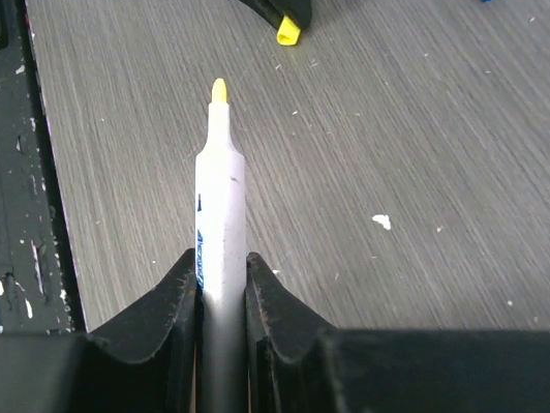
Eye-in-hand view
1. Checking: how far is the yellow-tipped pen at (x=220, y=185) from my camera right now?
approx. 109 millimetres
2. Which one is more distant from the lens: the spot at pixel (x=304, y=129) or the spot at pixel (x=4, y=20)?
the spot at pixel (x=4, y=20)
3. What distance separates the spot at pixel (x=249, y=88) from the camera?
approx. 283 millimetres
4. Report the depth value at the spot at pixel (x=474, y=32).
approx. 252 millimetres
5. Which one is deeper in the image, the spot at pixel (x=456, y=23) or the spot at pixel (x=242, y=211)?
the spot at pixel (x=456, y=23)
